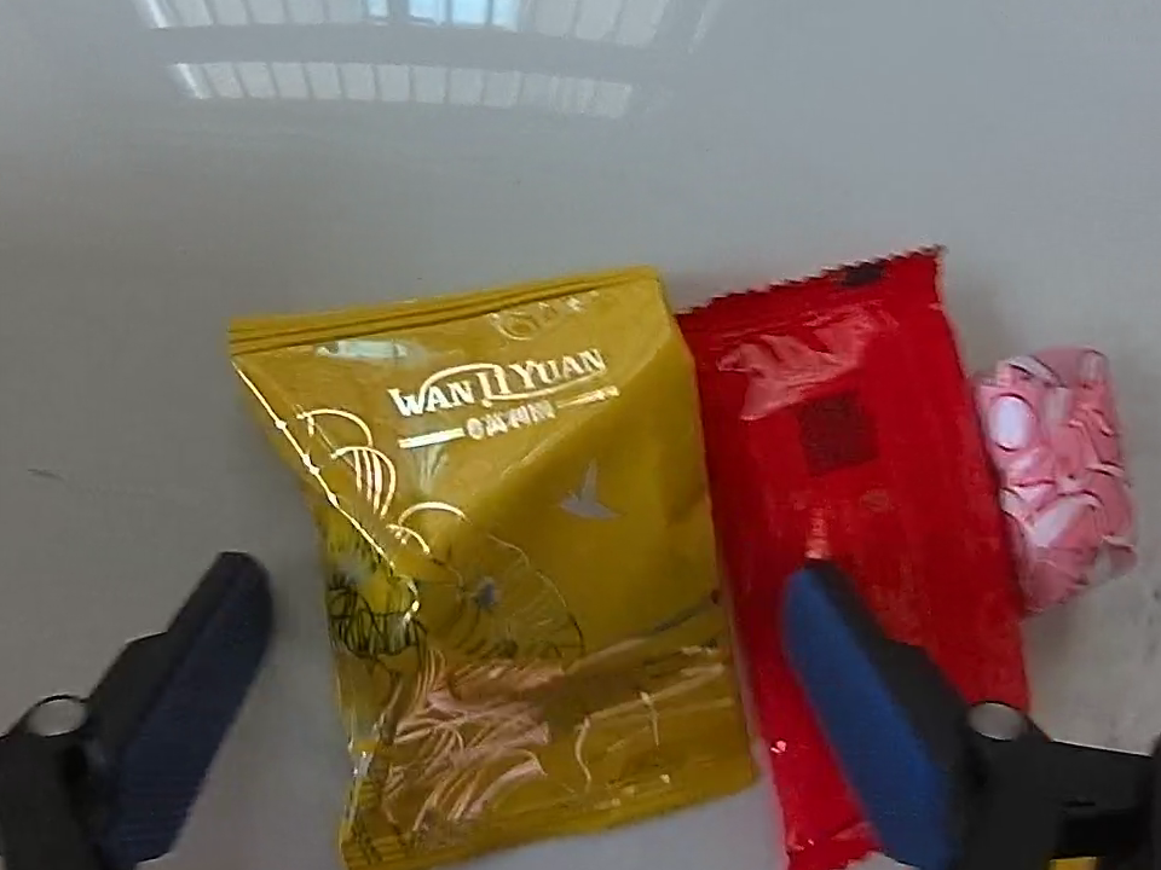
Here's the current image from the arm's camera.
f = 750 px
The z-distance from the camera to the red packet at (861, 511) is 115 millimetres.
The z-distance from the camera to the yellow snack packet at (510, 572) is 104 millimetres.
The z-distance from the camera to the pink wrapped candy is 109 millimetres.
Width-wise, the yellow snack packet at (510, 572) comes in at 60 millimetres.
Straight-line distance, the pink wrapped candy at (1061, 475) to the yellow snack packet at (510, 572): 101 millimetres.
